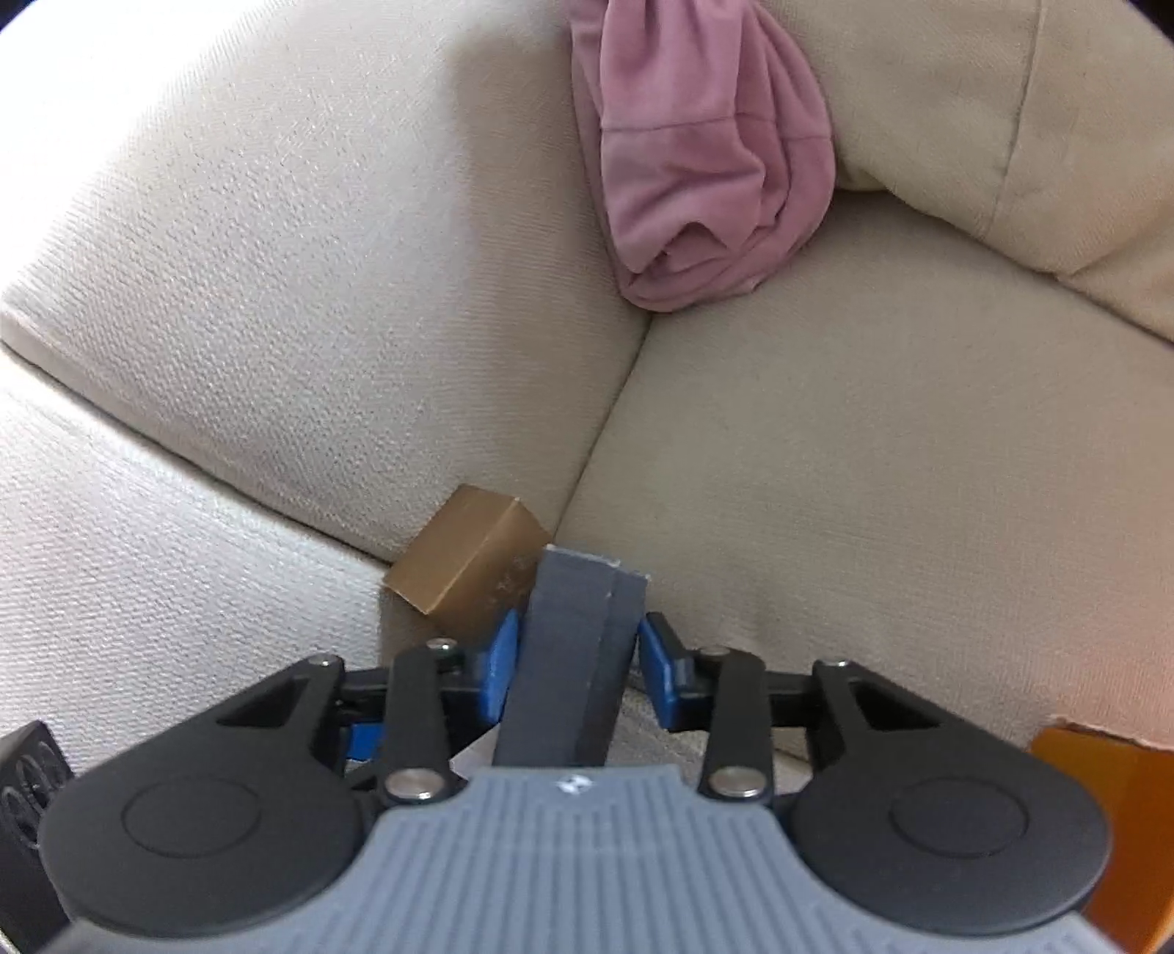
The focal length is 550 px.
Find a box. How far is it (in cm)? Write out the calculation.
Location: (470, 564)
Edge pixels: (429, 619), (523, 505)
Apparent span = √((523 - 429)² + (619 - 505)²) = 148 px
Real span ≈ 5.6 cm
Depth = focal length · real span / apparent span = 550 · 5.6 / 148 = 20.8 cm
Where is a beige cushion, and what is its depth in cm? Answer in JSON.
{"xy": [907, 459], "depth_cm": 18.0}
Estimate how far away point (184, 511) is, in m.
0.17
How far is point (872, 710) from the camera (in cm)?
7.4
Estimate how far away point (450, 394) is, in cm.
22.7
